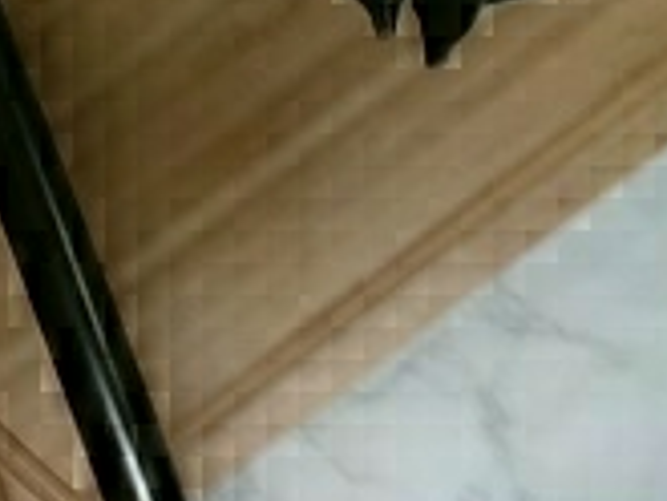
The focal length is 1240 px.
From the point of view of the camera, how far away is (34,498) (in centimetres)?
39.5

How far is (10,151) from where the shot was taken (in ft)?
1.08

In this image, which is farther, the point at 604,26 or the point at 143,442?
the point at 604,26

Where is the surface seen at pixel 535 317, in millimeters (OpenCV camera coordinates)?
(66, 22, 426)

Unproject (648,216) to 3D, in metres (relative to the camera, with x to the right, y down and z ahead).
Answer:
(0.103, -0.011, 0.429)

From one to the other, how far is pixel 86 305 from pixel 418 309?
0.12m

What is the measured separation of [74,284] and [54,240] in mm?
13

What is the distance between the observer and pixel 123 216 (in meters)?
0.40

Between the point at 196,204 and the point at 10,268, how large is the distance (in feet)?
0.21

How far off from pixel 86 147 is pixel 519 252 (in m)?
0.14

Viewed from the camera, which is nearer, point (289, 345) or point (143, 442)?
point (143, 442)

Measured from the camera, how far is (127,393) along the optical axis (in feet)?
1.08

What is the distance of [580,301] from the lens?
428mm

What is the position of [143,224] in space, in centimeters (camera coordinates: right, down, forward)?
(-6.2, -0.9, 40.4)

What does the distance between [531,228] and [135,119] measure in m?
0.13

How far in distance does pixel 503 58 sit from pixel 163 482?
0.594 feet

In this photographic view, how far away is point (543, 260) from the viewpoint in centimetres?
42.7

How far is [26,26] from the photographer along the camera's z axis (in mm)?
404

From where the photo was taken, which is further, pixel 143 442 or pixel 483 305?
pixel 483 305

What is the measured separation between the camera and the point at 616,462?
427mm

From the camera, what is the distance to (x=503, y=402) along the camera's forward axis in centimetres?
42.4
